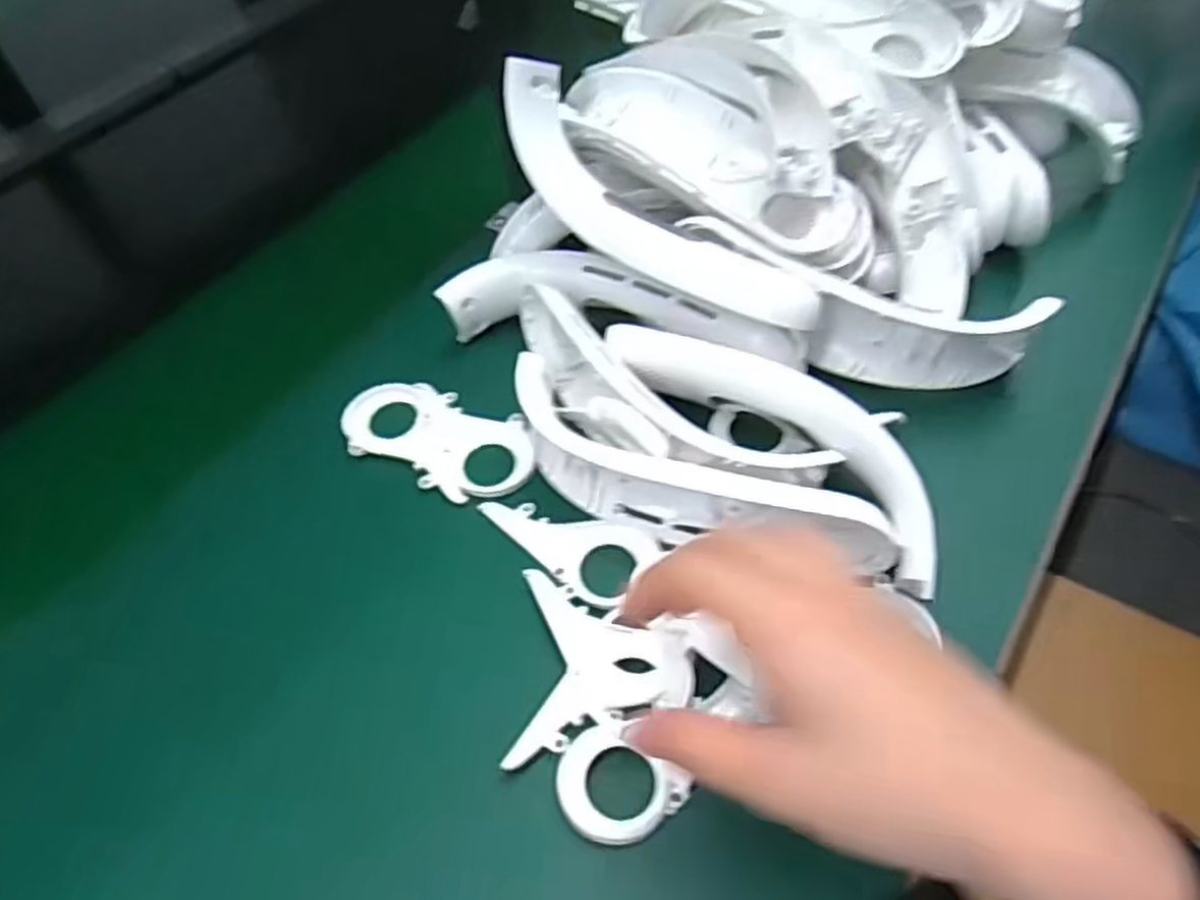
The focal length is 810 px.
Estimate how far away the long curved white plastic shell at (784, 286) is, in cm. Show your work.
Endpoints: (504, 118), (1021, 361)
Actual size ≈ 30.1 cm
Size in the image = √((1021 − 504)² + (361 − 118)²) = 571 px
Distance = focal length × actual size ÷ size in the image = 810 × 30.1 ÷ 571 = 42.7 cm
